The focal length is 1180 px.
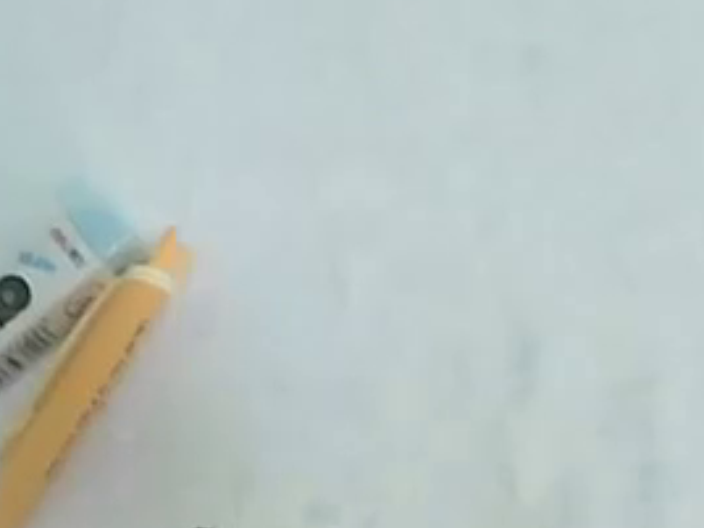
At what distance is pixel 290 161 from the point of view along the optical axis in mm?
267

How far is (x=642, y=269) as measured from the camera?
0.816ft

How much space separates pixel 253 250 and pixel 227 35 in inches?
2.10

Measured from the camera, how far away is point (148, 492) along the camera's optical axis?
9.73 inches

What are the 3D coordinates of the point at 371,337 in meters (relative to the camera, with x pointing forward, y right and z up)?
(0.251, 0.004, -0.016)

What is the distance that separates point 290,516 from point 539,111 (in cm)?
10.2

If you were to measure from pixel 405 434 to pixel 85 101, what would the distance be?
10.9cm

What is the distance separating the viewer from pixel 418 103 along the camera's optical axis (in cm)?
26.7

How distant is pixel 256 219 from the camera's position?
0.264 m

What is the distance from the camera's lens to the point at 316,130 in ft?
0.881

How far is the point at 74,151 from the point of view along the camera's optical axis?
10.81 inches

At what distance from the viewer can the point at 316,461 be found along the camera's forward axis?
24.6 cm

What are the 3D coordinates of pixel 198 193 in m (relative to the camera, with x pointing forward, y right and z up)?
(0.268, -0.035, 0.016)

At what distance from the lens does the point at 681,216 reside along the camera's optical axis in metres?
0.251

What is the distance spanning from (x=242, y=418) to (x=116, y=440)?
0.093 ft

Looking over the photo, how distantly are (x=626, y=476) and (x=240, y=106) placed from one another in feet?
0.387

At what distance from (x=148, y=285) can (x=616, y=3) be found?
0.119 m

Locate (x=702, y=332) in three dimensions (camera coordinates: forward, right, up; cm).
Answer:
(24.3, 7.0, -1.4)
